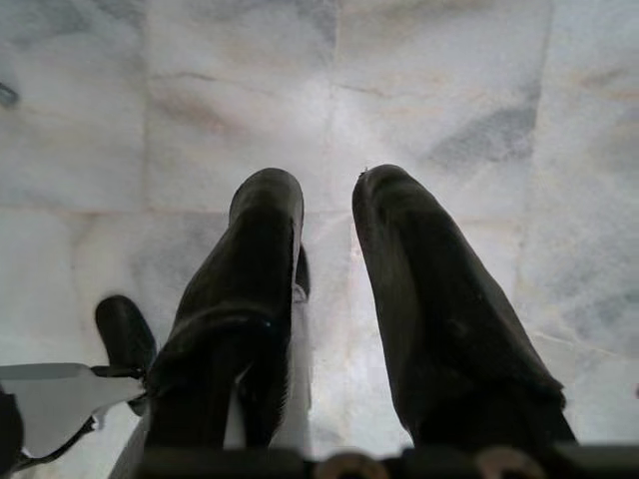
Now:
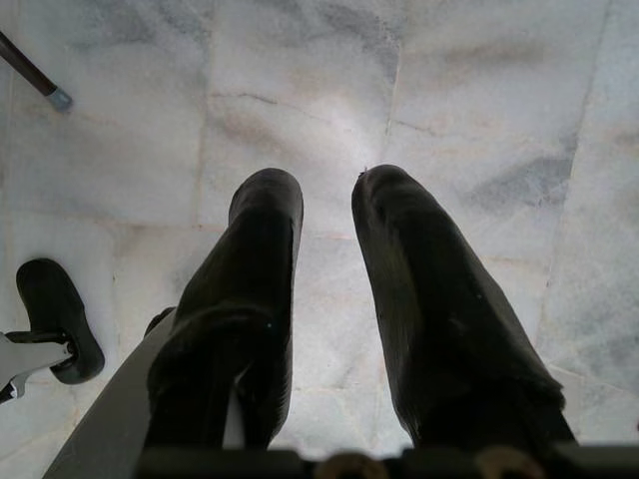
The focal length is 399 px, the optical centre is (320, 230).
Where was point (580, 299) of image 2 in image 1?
[560, 258]
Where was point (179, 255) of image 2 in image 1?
[133, 240]
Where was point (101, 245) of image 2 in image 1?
[58, 235]
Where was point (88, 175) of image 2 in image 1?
[39, 167]
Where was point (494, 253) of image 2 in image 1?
[459, 216]
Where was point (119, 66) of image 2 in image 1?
[59, 57]
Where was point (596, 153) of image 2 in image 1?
[563, 99]
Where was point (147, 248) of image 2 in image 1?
[102, 235]
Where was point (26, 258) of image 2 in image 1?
out of view
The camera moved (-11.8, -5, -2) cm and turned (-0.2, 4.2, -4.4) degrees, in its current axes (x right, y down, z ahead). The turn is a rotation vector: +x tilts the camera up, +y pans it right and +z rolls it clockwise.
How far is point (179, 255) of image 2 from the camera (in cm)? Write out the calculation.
Match in image 1: (133, 240)
Lens distortion: small
Without the rotation = (133, 240) rotated by (0.2, -4.2, 4.4) degrees = (96, 223)
Parallax in x = 96 - 179 = -83 px
Pixels from centre = 96 - 320 = -224 px
Depth = (focal length · move right - pixels from centre · move ahead) / parallax = (399 · (-11.8) - (-224) · (-2)) / (-83) = (-4708.2 - 448) / (-83) = -5156.2 / (-83) = 62.1 cm
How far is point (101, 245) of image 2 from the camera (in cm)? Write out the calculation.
Match in image 1: (58, 235)
Lens distortion: small
Without the rotation = (58, 235) rotated by (0.2, -4.2, 4.4) degrees = (14, 211)
Parallax in x = 14 - 101 = -87 px
Pixels from centre = 14 - 320 = -306 px
Depth = (focal length · move right - pixels from centre · move ahead) / parallax = (399 · (-11.8) - (-306) · (-2)) / (-87) = (-4708.2 - 612) / (-87) = -5320.2 / (-87) = 61.2 cm
